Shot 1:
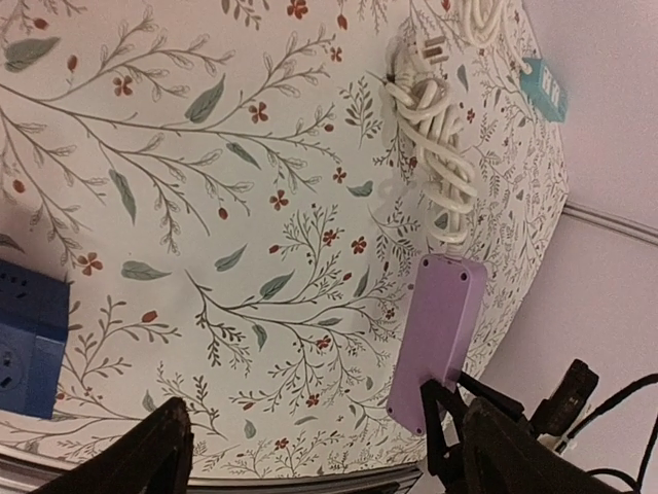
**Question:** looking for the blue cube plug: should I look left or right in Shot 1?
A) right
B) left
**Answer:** B

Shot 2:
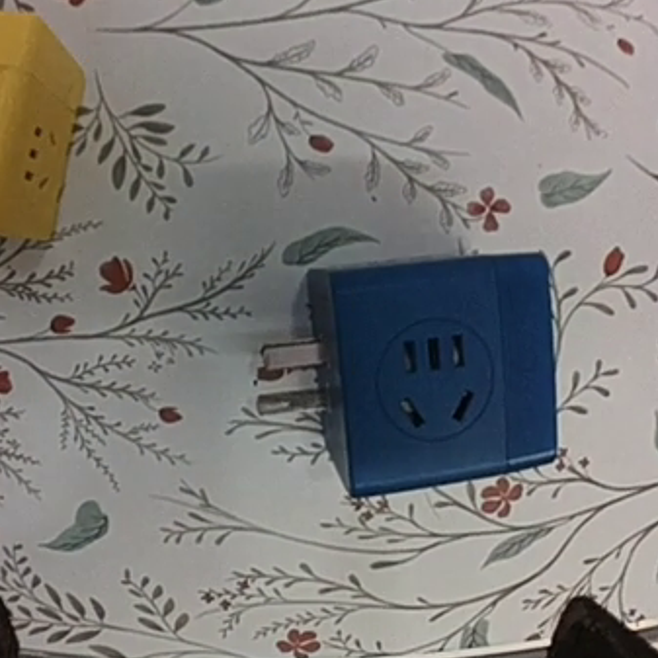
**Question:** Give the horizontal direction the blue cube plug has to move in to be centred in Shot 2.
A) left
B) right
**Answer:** A

